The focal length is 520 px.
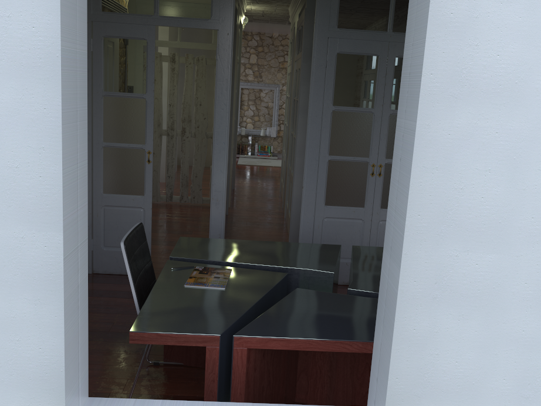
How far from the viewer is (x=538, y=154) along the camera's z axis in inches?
64.1

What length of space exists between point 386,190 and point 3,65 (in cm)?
358

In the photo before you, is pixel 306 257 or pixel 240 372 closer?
pixel 240 372

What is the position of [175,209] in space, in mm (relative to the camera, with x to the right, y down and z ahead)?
(-1309, 91, 7174)

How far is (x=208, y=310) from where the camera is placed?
255 cm

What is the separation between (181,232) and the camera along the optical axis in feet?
20.2

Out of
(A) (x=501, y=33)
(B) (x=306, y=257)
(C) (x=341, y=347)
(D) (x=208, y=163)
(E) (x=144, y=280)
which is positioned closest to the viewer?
(A) (x=501, y=33)

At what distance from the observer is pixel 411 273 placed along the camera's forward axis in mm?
1710

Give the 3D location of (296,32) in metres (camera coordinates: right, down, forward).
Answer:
(0.34, -2.28, 6.86)

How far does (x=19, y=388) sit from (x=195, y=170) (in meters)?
5.74

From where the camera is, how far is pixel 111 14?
13.9ft

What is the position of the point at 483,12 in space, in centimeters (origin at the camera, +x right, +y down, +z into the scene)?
(64, -57, 153)

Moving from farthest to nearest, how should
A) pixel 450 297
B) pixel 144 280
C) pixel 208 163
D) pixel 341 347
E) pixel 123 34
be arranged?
pixel 208 163
pixel 123 34
pixel 144 280
pixel 341 347
pixel 450 297

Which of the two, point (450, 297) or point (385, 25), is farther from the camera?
point (385, 25)

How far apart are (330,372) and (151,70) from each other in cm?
283

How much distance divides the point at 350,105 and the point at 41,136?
10.6 feet

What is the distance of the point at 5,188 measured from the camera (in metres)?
1.62

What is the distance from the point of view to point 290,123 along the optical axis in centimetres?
708

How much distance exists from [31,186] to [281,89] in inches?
447

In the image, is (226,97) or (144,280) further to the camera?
(226,97)

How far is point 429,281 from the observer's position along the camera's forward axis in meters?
1.72

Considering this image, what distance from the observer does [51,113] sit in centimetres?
157

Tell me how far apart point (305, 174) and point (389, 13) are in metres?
1.53
